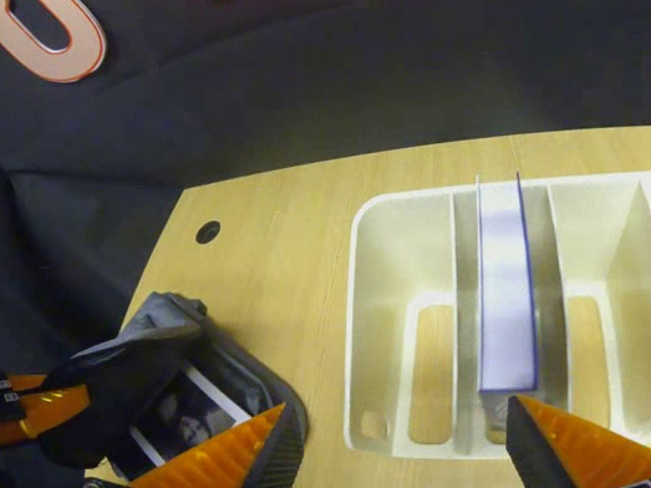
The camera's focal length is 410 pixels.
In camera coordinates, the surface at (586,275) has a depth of 35 centimetres.
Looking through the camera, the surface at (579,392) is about 30 centimetres away.
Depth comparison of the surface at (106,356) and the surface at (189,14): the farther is the surface at (189,14).
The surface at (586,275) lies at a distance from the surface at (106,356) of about 49 centimetres.
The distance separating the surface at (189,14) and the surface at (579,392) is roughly 66 centimetres.
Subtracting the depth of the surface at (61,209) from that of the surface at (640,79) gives -32 centimetres.
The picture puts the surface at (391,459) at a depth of 35 centimetres.
